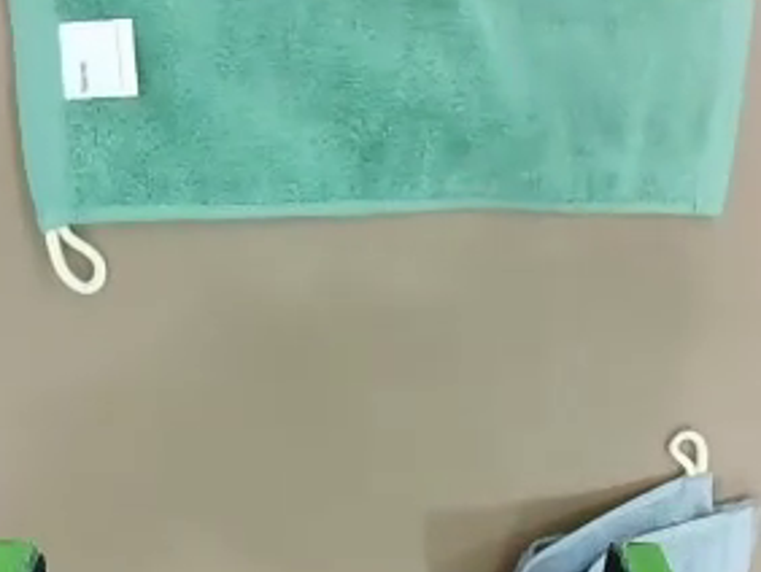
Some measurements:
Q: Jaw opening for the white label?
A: 2.9cm.
